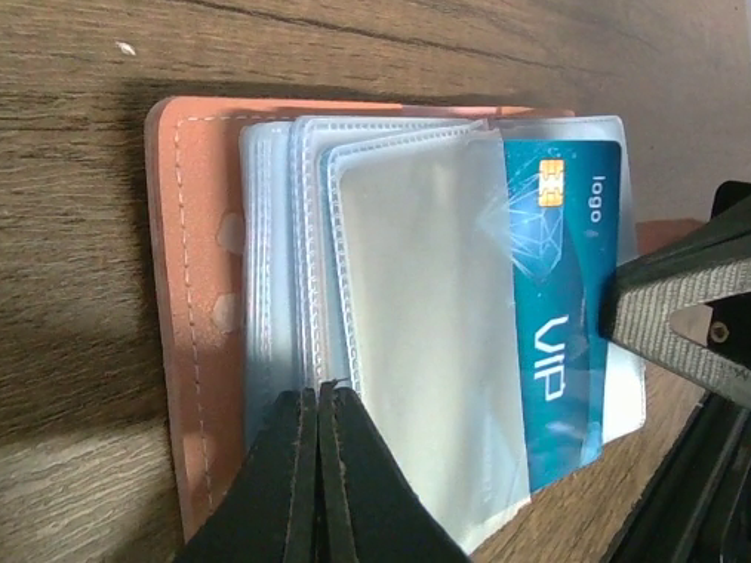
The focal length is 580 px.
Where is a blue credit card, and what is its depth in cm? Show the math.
Pixel: (563, 181)
Opposite edges: (563, 141), (563, 476)
Apparent span = 476 - 141 = 335 px
Actual span ~ 8.2 cm
Distance = focal length * actual span / apparent span = 580 * 8.2 / 335 = 14.2 cm
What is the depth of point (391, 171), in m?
0.106
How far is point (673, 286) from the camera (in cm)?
14.3
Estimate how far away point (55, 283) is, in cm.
7.8
